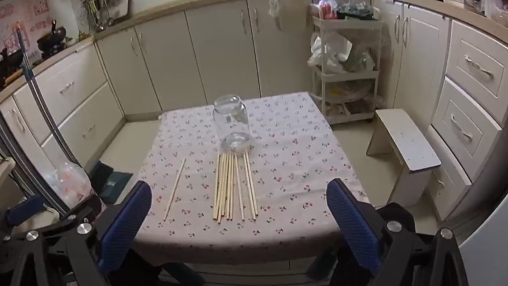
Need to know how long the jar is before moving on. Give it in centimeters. Looks like 14.3 cm.
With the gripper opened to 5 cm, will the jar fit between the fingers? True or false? False.
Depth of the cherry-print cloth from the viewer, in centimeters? 49.5 cm from the camera.
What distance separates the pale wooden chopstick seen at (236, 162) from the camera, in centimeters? 50.7 cm from the camera.
